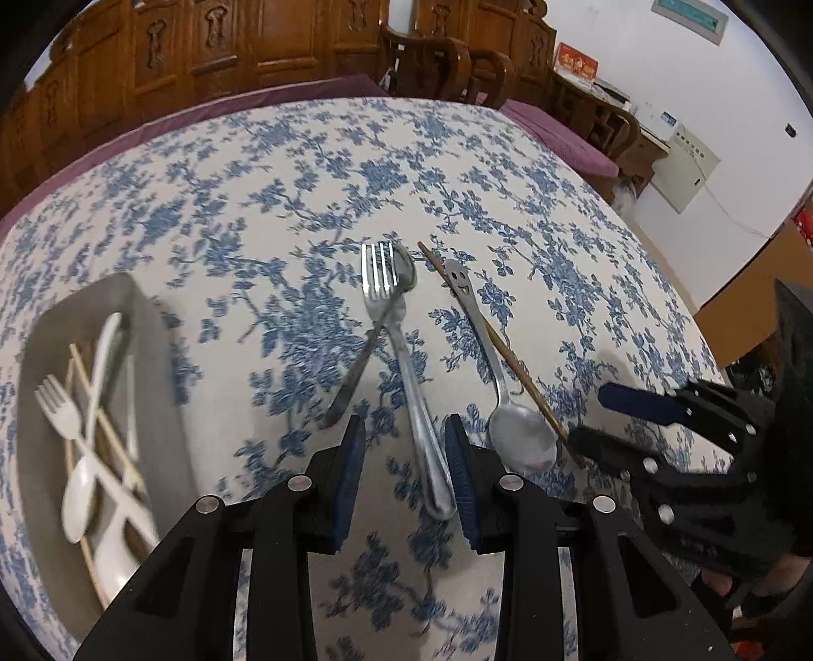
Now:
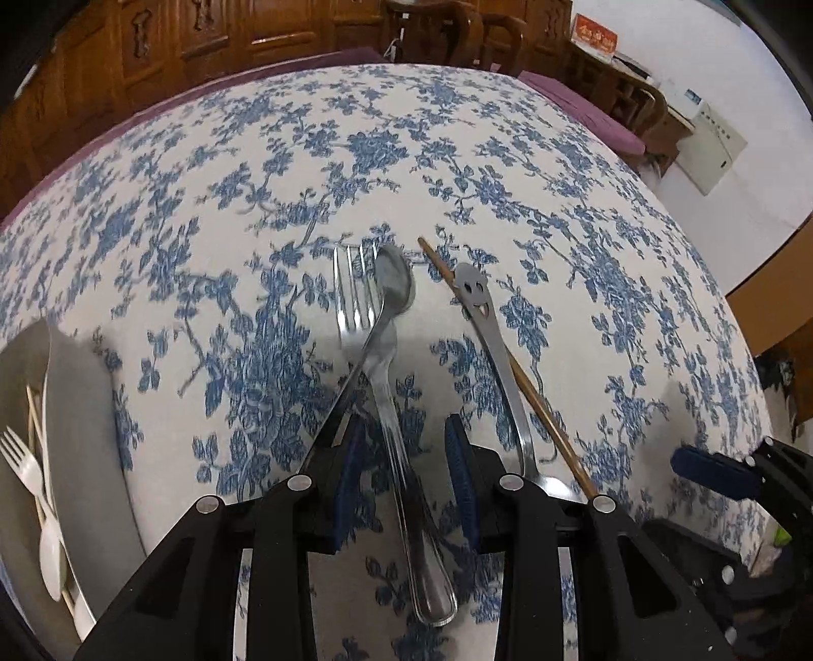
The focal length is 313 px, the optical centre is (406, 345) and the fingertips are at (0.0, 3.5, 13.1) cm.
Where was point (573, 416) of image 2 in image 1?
[535, 365]
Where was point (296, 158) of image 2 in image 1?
[321, 179]
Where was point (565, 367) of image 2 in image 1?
[527, 332]
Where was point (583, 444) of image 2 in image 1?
[543, 385]
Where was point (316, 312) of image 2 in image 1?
[347, 287]
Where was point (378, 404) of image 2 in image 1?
[395, 349]
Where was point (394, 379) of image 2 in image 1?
[404, 332]
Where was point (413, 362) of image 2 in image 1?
[417, 322]
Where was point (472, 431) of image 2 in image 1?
[460, 369]
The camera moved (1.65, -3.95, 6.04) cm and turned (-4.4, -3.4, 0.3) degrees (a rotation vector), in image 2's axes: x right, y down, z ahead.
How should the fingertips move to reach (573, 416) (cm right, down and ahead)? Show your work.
Match in image 1: (535, 365)
Lens distortion: too large to triangulate
Depth ≈ 14.4 cm
Right of the camera ≈ 8.8 cm
Down from the camera ≈ 3.7 cm
From the fingertips = (right, down, depth) - fingertips = (8.8, 3.7, 14.4) - (0.0, 3.5, 13.1) = (8.8, 0.2, 1.3) cm
Between the fingers? no
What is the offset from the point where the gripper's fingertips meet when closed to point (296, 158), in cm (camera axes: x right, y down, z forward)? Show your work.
Match in image 1: (321, 179)
Lens distortion: too large to triangulate
Depth ≈ 20.2 cm
Right of the camera ≈ -8.6 cm
Down from the camera ≈ -14.6 cm
From the fingertips = (right, down, depth) - fingertips = (-8.6, -14.6, 20.2) - (0.0, 3.5, 13.1) = (-8.6, -18.1, 7.1) cm
Between the fingers? no
